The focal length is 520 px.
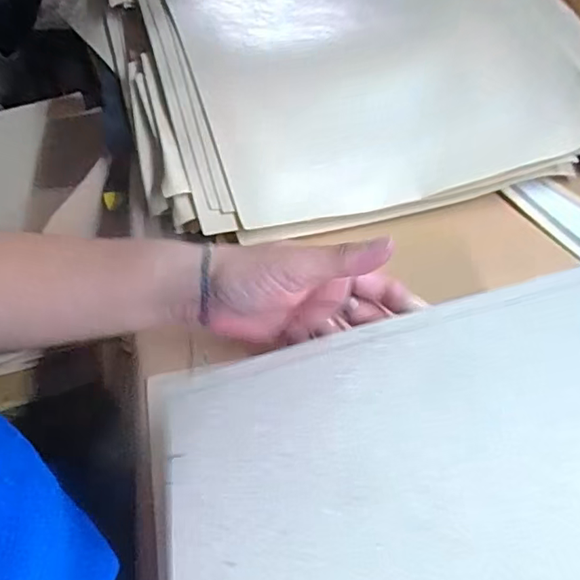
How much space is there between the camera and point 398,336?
0.30 meters

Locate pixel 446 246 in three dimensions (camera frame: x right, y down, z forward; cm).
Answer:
(13.7, -3.7, 47.8)

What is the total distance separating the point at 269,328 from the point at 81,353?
41.1 cm

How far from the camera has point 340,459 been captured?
0.27 metres

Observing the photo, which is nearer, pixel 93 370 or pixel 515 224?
pixel 515 224

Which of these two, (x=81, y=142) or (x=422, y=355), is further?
(x=81, y=142)

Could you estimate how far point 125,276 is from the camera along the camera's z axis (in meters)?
0.30

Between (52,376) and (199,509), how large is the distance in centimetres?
46.4

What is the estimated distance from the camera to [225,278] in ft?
0.93

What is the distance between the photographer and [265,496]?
10.22 inches

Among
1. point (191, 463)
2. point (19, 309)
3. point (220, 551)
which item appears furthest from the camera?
point (19, 309)

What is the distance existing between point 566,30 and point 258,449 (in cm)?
40.8

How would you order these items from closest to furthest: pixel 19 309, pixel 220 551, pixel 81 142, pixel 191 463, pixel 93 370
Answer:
1. pixel 220 551
2. pixel 191 463
3. pixel 19 309
4. pixel 93 370
5. pixel 81 142

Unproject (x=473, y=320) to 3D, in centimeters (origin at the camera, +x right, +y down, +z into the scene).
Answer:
(10.0, 1.8, 29.3)

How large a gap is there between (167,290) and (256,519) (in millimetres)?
137

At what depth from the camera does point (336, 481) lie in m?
0.26

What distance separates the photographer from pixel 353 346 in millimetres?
299

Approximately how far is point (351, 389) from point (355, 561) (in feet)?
0.29

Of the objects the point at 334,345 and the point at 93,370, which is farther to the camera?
the point at 93,370

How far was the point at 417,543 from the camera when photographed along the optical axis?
23.6 centimetres

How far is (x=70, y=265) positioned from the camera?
0.999ft

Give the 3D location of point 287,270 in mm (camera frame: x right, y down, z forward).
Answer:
(-2, -10, 278)

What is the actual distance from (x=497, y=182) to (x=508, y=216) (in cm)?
4.2
